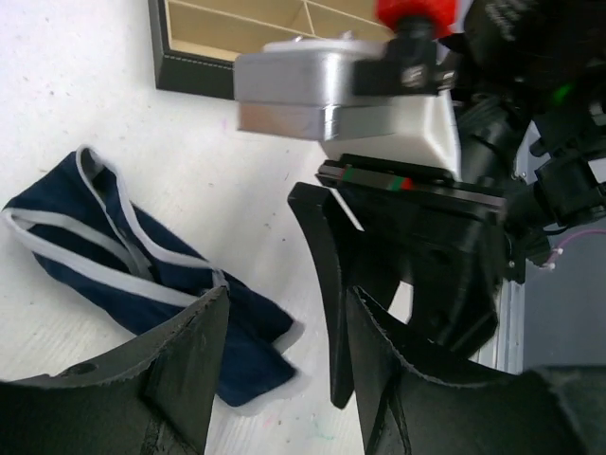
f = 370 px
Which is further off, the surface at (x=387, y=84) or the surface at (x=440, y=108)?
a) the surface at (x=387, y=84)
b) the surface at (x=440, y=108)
b
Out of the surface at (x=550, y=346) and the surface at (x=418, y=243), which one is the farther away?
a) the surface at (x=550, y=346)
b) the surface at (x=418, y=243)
a
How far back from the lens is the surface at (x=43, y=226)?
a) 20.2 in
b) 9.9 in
b
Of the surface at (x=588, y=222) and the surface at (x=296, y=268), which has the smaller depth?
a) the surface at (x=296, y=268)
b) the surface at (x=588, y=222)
a
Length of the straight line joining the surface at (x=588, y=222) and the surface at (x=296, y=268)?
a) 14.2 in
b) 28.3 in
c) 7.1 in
a
